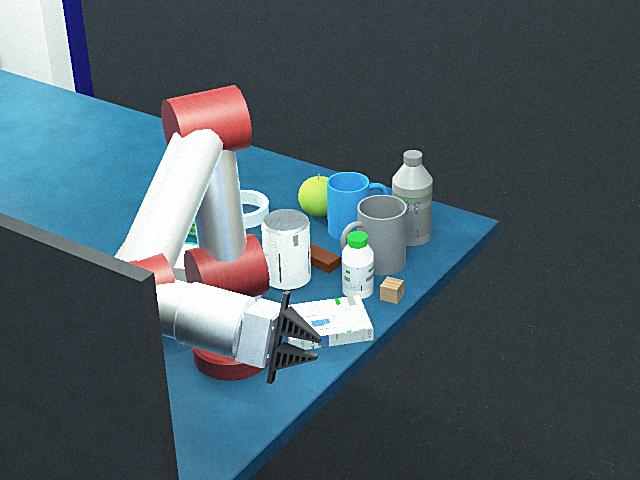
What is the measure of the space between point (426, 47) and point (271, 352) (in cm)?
372.4

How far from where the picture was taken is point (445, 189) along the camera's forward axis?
12.790 feet

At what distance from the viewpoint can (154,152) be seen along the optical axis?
88.39 inches

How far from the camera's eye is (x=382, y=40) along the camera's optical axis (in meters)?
4.989

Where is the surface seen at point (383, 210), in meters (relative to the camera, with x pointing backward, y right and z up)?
(-1.892, 0.102, 0.048)

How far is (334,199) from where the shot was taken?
1.927 m

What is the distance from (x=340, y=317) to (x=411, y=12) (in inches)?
146.26

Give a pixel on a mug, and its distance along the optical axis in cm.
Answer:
(382, 231), 182.6 cm

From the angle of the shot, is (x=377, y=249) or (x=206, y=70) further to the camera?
(x=206, y=70)

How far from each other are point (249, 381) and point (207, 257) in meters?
0.198

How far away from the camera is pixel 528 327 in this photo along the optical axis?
10.627 feet

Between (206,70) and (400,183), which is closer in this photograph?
(400,183)

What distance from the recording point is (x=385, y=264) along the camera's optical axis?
6.099 feet

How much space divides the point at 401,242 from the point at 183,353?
0.392 meters

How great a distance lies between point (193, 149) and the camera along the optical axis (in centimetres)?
147.1

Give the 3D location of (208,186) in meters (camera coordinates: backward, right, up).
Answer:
(-1.533, -0.146, 0.070)

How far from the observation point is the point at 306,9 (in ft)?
17.443

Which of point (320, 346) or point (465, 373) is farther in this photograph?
point (465, 373)
